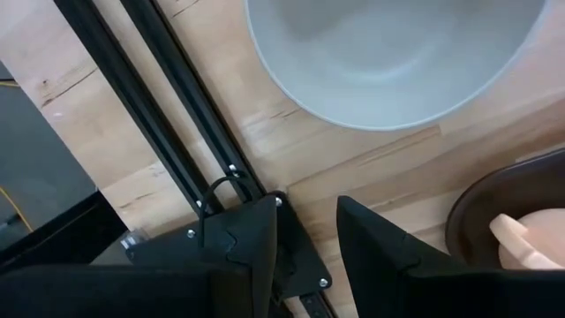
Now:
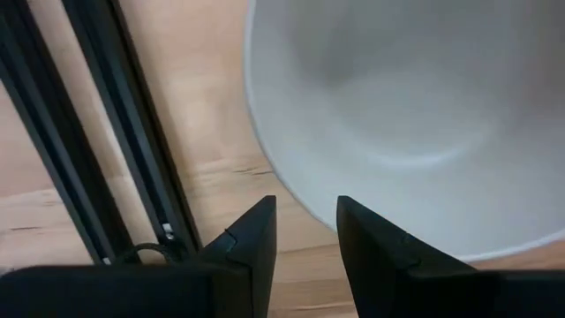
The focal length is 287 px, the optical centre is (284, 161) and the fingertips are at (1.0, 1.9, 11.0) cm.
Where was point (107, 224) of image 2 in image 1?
[194, 177]
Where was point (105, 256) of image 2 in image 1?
[197, 199]
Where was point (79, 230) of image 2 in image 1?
[179, 187]
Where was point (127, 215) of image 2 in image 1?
[204, 170]
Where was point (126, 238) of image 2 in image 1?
[206, 184]
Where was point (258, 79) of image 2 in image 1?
[265, 46]
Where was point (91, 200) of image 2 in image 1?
[181, 161]
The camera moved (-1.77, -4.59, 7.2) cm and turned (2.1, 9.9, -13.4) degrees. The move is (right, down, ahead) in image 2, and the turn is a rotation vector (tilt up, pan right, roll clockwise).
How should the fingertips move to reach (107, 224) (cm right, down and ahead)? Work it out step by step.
In image 1: (194, 177)
Lens distortion: small
With the camera's turn undone = (194, 177) rotated by (-2.1, -9.9, 13.4) degrees = (133, 160)
Shift in y = 160 - 224 = -64 px
Pixels from centre = 160 - 161 = -1 px
Depth = (focal length * move down - pixels from centre * move ahead) / shift = (287 * (-4.59) - (-1) * 7.2) / (-64) = (-1317.33 - (-7.2)) / (-64) = -1310.13 / (-64) = 20.5 cm
Right of the camera ≈ -12.8 cm
Down from the camera ≈ 4.6 cm
From the fingertips = (right, down, depth) - fingertips = (-12.8, 4.6, 20.5) - (1.0, 1.9, 11.0) = (-13.8, 2.7, 9.5) cm
Would closing now pinch that exact spot? no
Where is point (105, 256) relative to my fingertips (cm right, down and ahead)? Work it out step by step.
In image 1: (197, 199)
Lens distortion: small
With the camera's turn undone = (197, 199) rotated by (-2.1, -9.9, 13.4) degrees = (131, 184)
Shift in y = 184 - 256 = -72 px
Pixels from centre = 184 - 161 = 23 px
Depth = (focal length * move down - pixels from centre * move ahead) / shift = (287 * (-4.59) - 23 * 7.2) / (-72) = (-1317.33 - 165.6) / (-72) = -1482.93 / (-72) = 20.6 cm
Right of the camera ≈ -13.0 cm
Down from the camera ≈ 7.0 cm
From the fingertips = (right, down, depth) - fingertips = (-13.0, 7.0, 20.6) - (1.0, 1.9, 11.0) = (-14.0, 5.1, 9.6) cm
Would closing now pinch that exact spot? no
